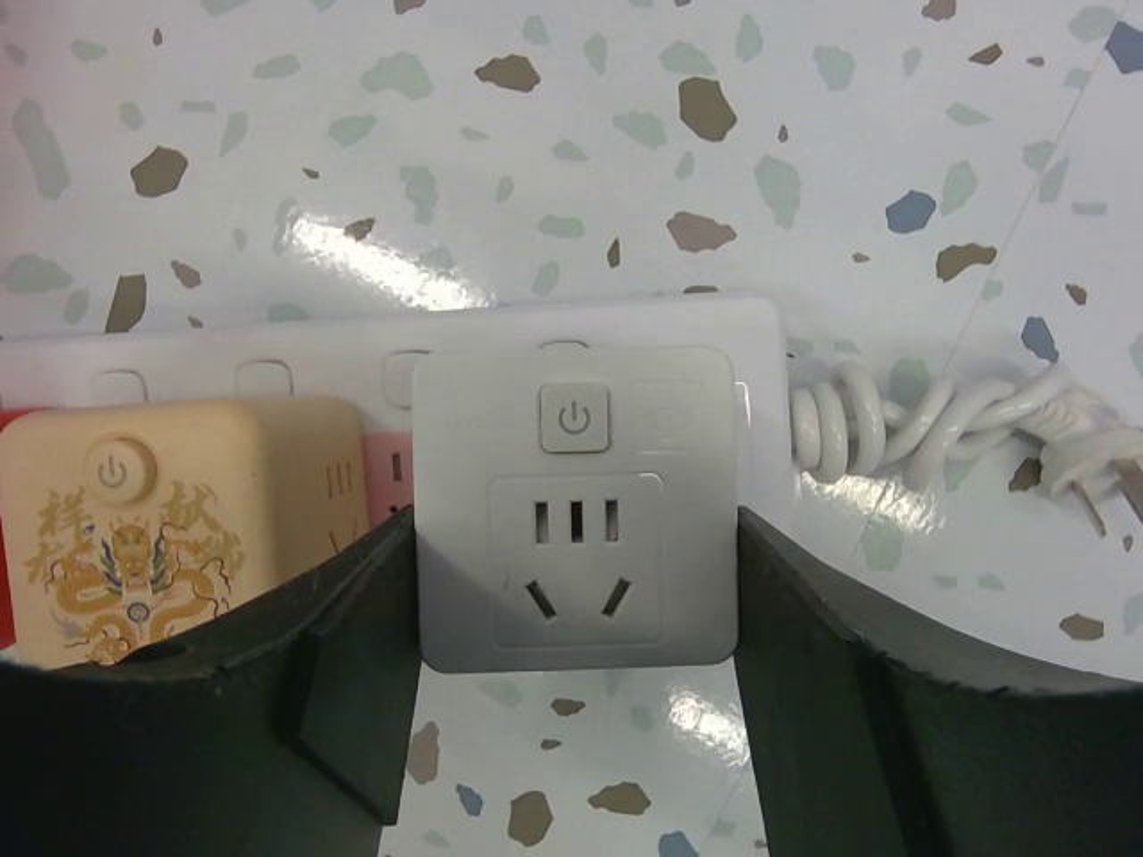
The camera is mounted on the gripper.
Would a block dropped immediately to the image-right of the white adapter seen at [577, 495] crowd the space between the white adapter seen at [577, 495] and the beige cube plug seen at [152, 516]?

no

So that the arms' paths don't cross, which object should the left-hand arm in the image handle, the beige cube plug seen at [152, 516] or the white adapter seen at [577, 495]?

the beige cube plug

